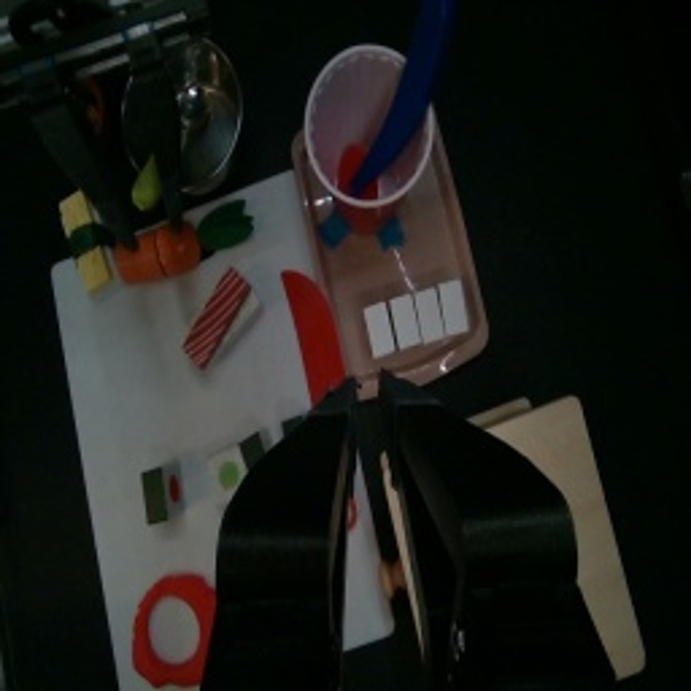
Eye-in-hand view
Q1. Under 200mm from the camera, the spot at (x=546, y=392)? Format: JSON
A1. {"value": false}

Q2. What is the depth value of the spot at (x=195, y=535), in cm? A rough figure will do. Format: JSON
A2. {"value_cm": 41}

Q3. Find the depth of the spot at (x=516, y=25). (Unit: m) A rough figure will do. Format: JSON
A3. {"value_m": 0.45}

